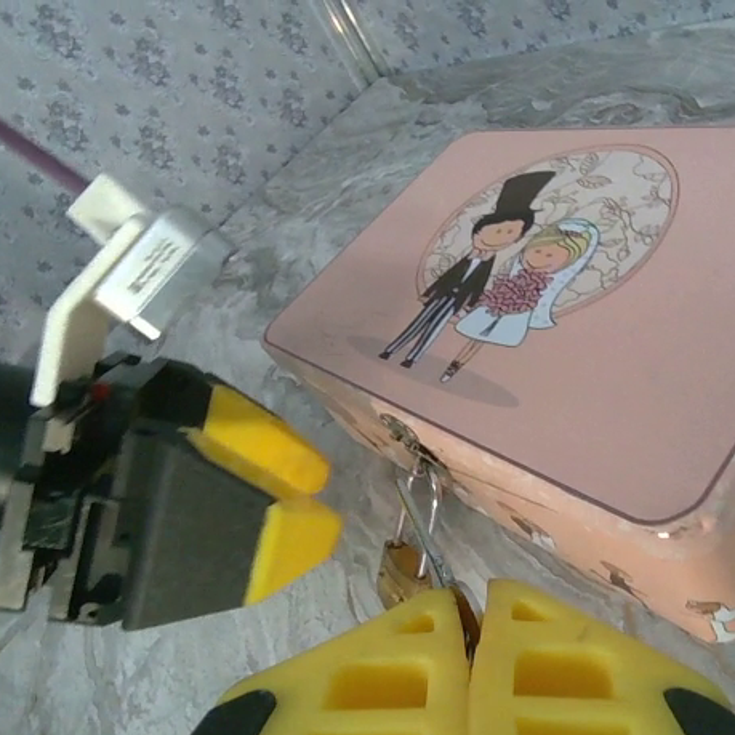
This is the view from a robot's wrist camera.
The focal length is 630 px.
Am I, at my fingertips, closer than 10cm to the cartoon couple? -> no
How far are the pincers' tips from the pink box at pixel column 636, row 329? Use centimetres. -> 13.9cm
